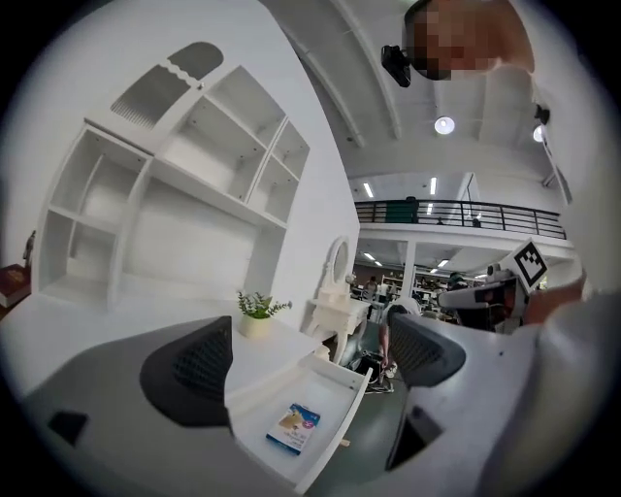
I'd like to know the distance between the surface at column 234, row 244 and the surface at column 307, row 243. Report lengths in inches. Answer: approx 27.7 inches
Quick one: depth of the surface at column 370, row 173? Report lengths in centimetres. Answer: Its depth is about 495.2 centimetres.
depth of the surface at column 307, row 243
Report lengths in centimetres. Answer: I'd say 139.8 centimetres.
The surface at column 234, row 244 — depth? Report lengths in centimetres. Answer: Roughly 83.8 centimetres.
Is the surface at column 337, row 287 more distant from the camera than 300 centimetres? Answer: Nope
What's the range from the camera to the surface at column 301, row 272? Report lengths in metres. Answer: Approximately 1.378 metres.
